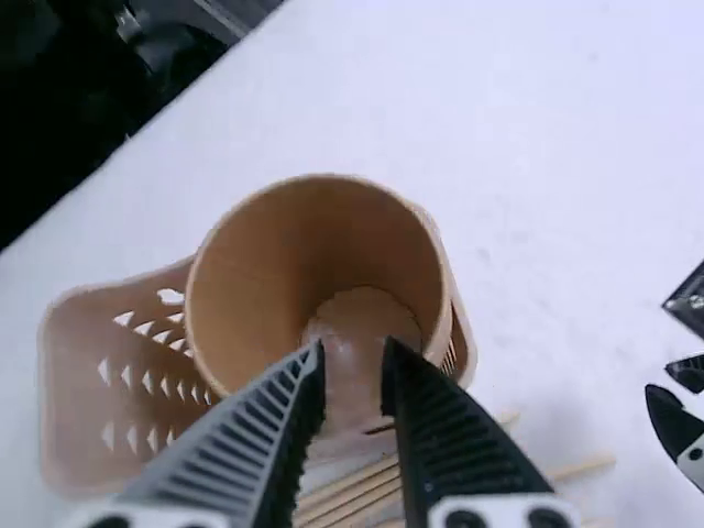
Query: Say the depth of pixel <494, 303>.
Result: Approximately 29.3 centimeters
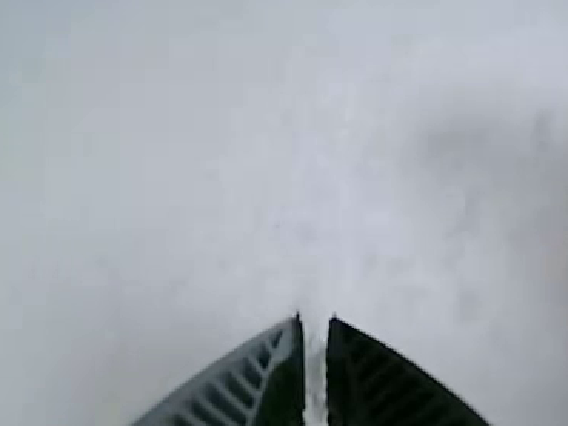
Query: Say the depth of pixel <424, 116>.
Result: Approximately 22.4 centimeters
